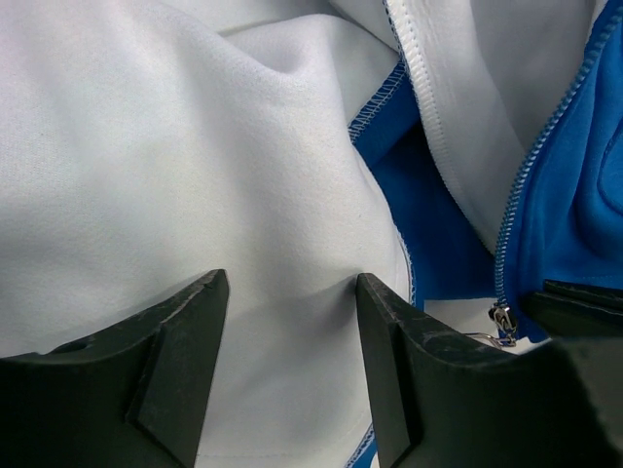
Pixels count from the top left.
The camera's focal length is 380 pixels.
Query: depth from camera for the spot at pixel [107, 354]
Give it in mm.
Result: About 69 mm.
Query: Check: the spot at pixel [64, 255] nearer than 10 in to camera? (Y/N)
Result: Y
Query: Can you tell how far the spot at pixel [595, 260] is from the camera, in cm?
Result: Looks like 19.0 cm.
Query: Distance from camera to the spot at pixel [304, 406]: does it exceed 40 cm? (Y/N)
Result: N
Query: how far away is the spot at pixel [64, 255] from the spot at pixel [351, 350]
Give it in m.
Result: About 0.110 m apart.
